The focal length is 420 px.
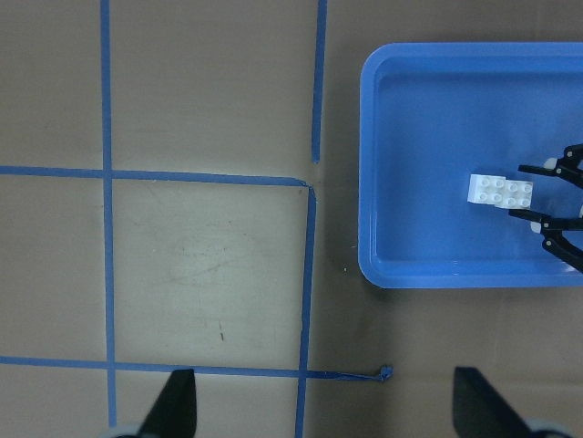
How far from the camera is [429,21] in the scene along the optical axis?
467mm

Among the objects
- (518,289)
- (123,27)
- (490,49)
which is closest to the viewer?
(490,49)

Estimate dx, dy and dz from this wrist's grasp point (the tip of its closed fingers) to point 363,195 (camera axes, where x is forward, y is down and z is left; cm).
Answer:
(30.6, -8.5, -6.5)

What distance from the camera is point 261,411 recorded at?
54.0 cm

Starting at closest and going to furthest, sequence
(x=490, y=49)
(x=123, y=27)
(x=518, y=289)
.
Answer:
1. (x=490, y=49)
2. (x=123, y=27)
3. (x=518, y=289)

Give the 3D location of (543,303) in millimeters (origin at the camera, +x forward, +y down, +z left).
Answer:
(516, 101, -306)

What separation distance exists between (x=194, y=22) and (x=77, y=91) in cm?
15.5

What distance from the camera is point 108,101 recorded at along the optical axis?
1.582 ft

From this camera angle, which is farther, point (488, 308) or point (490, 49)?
point (488, 308)

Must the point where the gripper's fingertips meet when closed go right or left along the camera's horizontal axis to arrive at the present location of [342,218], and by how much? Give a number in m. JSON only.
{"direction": "right", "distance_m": 0.046}

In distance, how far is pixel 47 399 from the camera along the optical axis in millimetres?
538

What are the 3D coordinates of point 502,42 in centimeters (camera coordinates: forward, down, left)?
(44.1, -18.6, -21.8)

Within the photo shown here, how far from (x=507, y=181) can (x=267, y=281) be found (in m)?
0.299

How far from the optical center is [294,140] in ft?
1.601

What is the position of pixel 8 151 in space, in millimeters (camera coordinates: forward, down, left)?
(491, -80, 332)

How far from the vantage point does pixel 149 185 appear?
496 mm

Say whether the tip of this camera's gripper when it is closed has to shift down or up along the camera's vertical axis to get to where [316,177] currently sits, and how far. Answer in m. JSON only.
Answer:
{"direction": "up", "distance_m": 0.108}

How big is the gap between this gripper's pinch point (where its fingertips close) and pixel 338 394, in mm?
412

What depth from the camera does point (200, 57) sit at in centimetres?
47.5

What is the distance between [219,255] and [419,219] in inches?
9.56

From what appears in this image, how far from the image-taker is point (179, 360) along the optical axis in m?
0.529

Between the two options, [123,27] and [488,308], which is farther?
[488,308]

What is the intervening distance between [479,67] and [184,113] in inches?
13.15

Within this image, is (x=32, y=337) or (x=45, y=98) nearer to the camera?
(x=45, y=98)

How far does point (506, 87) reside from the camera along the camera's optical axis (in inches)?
18.77

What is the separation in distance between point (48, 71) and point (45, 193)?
14.0cm

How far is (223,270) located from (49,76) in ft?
0.974
